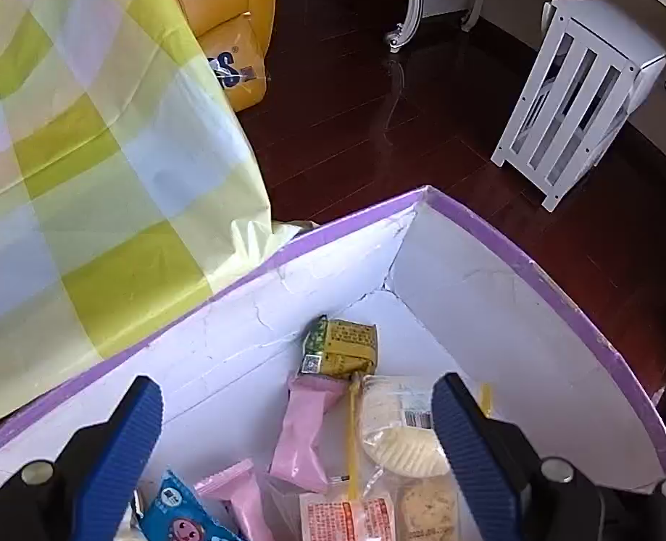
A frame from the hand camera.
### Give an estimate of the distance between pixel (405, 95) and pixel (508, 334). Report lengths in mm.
The direct distance between pixel (405, 95) and pixel (508, 334) works out to 1156 mm.

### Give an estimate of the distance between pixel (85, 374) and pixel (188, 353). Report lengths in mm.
The direct distance between pixel (85, 374) and pixel (188, 353) works out to 65 mm.

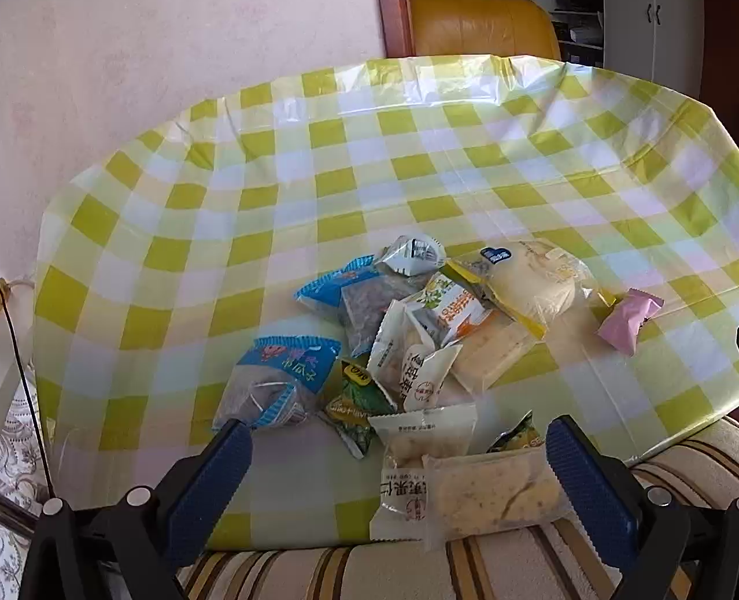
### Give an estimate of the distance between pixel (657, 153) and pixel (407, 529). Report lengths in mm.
The direct distance between pixel (657, 153) and pixel (407, 529) works out to 560 mm.

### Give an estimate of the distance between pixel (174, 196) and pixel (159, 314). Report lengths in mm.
The direct distance between pixel (174, 196) and pixel (159, 314) works out to 202 mm.

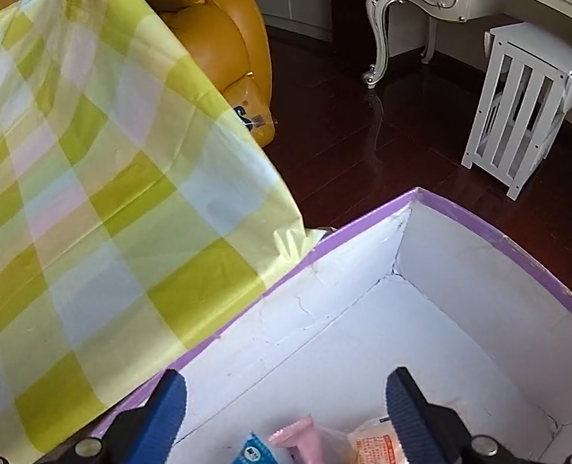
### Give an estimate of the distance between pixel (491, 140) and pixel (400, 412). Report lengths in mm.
The direct distance between pixel (491, 140) and pixel (400, 412) works out to 1103 mm.

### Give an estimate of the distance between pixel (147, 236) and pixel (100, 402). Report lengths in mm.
The direct distance between pixel (147, 236) and pixel (100, 402) works out to 107 mm.

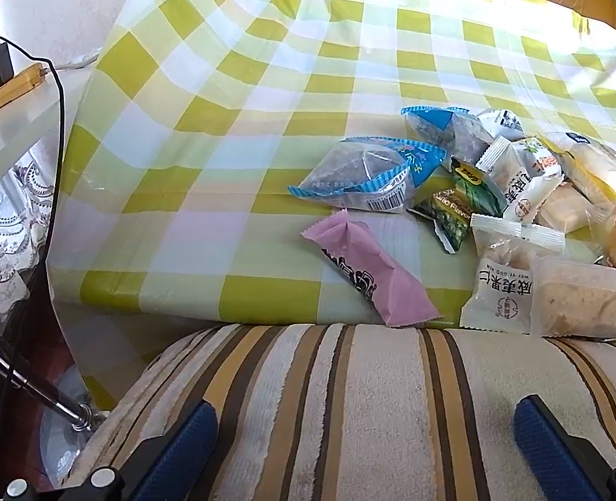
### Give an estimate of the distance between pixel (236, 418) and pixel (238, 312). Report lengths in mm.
The direct distance between pixel (236, 418) and pixel (238, 312) works out to 89 mm.

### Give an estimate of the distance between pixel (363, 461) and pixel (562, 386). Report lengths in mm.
The direct distance between pixel (363, 461) and pixel (562, 386) works out to 83 mm.

